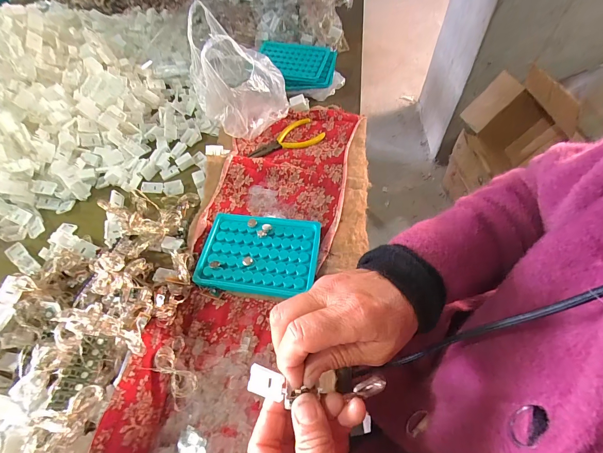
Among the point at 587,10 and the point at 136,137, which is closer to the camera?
the point at 136,137

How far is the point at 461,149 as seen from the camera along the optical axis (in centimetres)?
114.1

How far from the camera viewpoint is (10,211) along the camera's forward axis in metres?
0.428

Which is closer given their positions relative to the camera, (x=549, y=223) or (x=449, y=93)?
(x=549, y=223)

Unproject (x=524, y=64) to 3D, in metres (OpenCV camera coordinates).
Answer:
(0.688, -0.500, 0.955)

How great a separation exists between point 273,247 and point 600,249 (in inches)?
11.05

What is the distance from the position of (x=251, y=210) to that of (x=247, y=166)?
2.76 inches

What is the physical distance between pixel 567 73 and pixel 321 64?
0.965 m

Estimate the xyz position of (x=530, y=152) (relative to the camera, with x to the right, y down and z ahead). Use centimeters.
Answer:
(76.8, -24.8, 103.9)

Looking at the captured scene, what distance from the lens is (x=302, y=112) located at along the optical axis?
0.525 m

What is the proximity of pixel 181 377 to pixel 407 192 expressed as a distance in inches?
48.49

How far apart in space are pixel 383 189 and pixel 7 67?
3.890 feet

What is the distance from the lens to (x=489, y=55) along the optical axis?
0.961 m

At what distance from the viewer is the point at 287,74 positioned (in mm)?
544

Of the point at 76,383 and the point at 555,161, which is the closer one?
the point at 76,383

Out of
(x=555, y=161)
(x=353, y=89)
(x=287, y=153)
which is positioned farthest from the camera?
(x=353, y=89)

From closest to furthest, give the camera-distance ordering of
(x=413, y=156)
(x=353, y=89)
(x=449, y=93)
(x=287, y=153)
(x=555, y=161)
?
(x=555, y=161), (x=287, y=153), (x=353, y=89), (x=449, y=93), (x=413, y=156)

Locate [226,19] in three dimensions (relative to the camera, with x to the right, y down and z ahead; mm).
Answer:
(-159, -439, 658)

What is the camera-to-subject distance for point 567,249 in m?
0.226

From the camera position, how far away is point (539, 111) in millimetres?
986

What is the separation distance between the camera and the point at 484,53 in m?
0.961

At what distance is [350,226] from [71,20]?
62.5 centimetres

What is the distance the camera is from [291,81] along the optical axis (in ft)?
1.785
